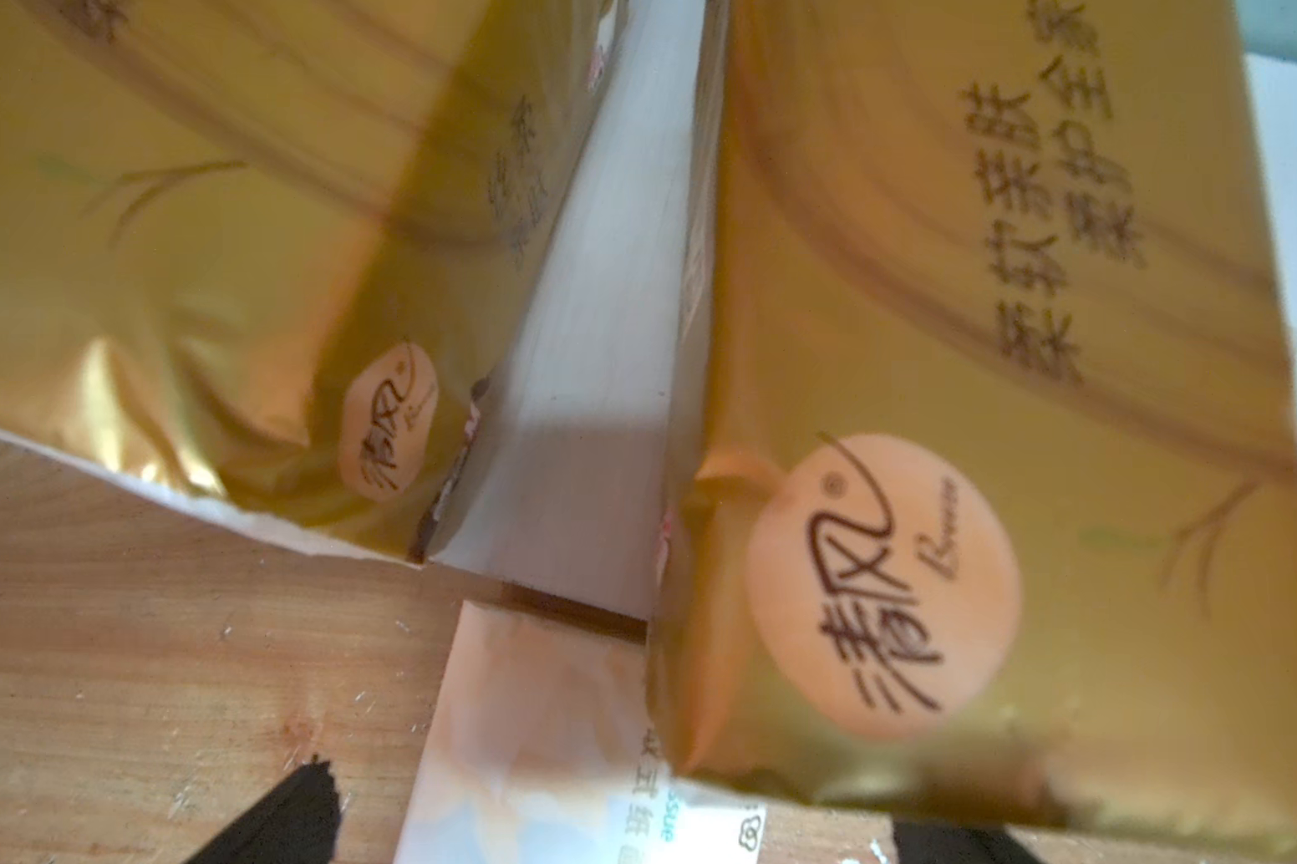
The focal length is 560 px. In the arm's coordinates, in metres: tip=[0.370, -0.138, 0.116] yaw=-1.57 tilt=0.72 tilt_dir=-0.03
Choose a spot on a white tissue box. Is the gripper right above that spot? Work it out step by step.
White tissue box: pixel (558, 854)
Going straight down, the gripper lands at: (602, 736)
Error right in the image ~ -0.010 m
Error up in the image ~ -0.024 m
Image right, in the arm's axes = (cos(yaw), sin(yaw)) = (cos(-1.57), sin(-1.57)) = (0.001, -1.000)
Image up, in the arm's axes = (-sin(yaw), cos(yaw)) = (1.000, 0.001)
Move = error right * image right + error up * image up = -0.010 * (0.001, -1.000) + (-0.024) * (1.000, 0.001) = (-0.024, 0.010) m
New position = tip + move = (0.370, -0.138) + (-0.024, 0.010) = (0.346, -0.128) m
Distance to move = sqrt((-0.024)**2 + 0.010**2) = 0.026 m
Lined up (within 0.02 m)? 0.026 >= 0.02, so no
